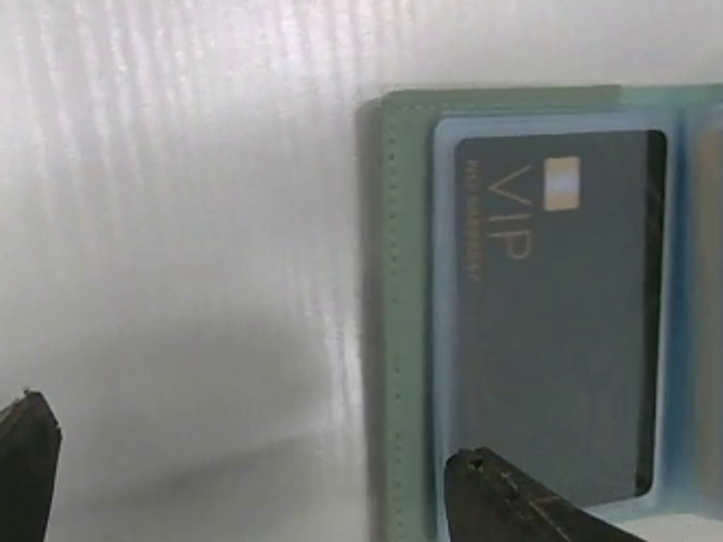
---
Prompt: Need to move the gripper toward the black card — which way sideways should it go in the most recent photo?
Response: Right

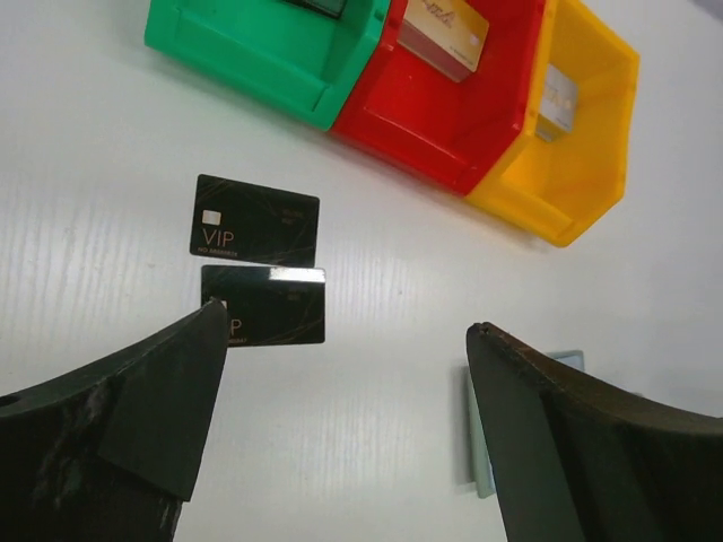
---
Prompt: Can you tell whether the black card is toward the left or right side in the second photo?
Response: Left

